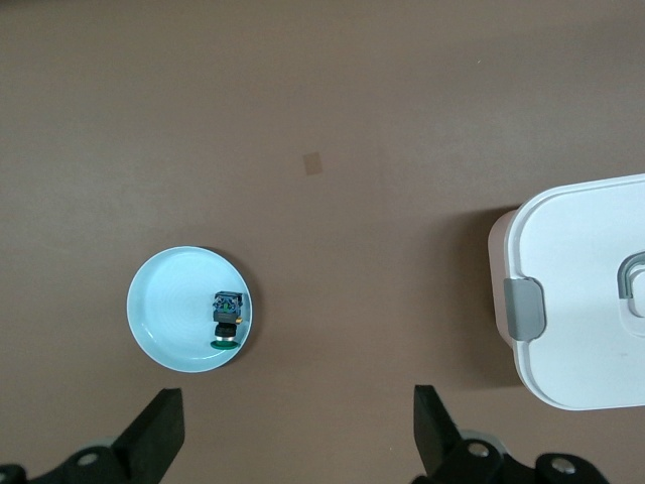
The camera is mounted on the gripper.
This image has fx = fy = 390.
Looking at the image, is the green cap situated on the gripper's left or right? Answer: left
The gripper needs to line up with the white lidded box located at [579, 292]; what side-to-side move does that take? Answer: right by 266 millimeters
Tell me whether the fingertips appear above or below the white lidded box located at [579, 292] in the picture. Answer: below
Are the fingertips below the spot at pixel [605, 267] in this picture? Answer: yes
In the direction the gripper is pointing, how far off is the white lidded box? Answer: 227 millimeters
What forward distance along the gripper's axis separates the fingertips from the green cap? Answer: 373 millimeters
